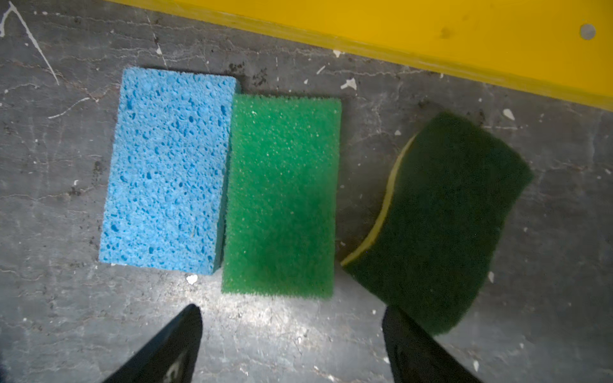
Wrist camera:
Query: Suppose the green sponge at pixel (284,140) stays put and the light blue sponge at pixel (162,229) gets nudged toward it. Seen from the camera, does the light blue sponge at pixel (162,229) slide left or right?
Result: Right.
Query: If you cut out the green sponge at pixel (284,140) and the light blue sponge at pixel (162,229) and pasted them in a row reversing their left-to-right order, which would be leftmost, the green sponge at pixel (284,140) or the light blue sponge at pixel (162,229)?
Result: The green sponge.
